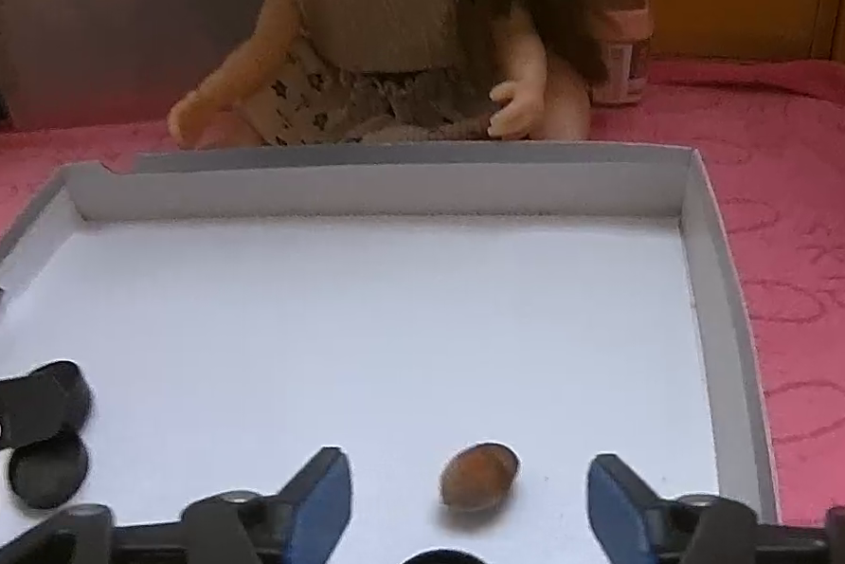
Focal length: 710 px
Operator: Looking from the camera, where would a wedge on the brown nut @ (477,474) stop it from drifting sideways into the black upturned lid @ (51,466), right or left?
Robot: left
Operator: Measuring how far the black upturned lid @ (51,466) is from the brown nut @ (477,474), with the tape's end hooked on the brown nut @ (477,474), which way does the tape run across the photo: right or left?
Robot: left
